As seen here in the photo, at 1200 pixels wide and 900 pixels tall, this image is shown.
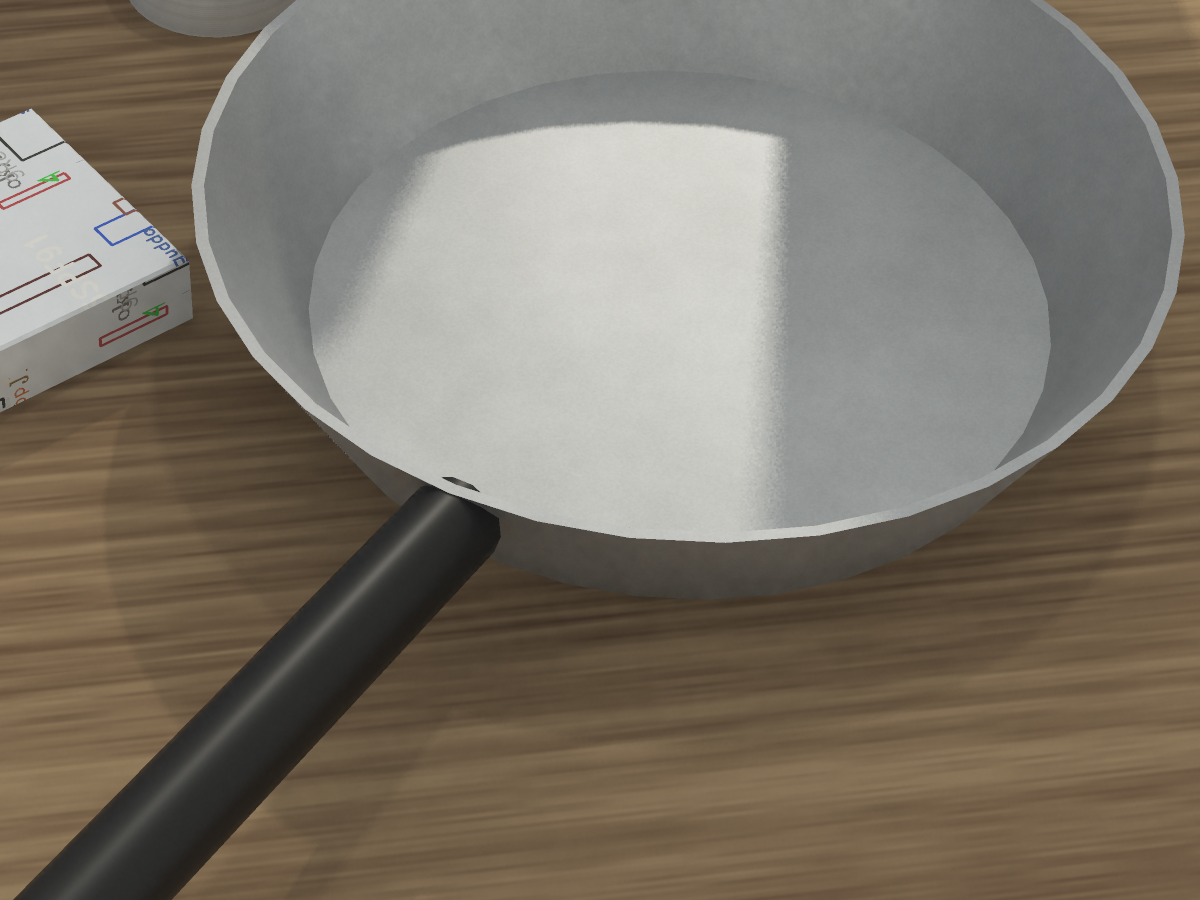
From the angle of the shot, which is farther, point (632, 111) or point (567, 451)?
point (632, 111)

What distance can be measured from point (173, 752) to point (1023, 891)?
0.190m

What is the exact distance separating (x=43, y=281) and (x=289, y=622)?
156 mm

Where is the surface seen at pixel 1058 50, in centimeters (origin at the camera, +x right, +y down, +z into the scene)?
(11.8, -10.3, 88.7)

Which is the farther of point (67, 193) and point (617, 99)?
point (617, 99)

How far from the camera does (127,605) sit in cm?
79.5

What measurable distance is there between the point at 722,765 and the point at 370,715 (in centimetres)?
8.0

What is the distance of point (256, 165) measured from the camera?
85.9 centimetres

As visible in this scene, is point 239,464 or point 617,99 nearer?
point 239,464

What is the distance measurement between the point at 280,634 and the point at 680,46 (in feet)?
0.894

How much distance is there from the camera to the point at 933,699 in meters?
0.783

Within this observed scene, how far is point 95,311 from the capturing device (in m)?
0.838

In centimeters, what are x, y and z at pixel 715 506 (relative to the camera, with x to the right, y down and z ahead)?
(2.7, 1.3, 81.8)

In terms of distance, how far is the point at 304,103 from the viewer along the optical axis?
880 millimetres

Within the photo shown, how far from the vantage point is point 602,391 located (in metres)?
0.844

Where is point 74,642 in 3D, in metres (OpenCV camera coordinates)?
(-0.120, 0.044, 0.787)

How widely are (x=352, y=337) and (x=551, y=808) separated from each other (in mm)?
153

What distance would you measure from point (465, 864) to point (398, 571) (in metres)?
0.066

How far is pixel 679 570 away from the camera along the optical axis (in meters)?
0.778

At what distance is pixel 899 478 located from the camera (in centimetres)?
82.7

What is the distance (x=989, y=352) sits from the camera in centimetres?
85.9
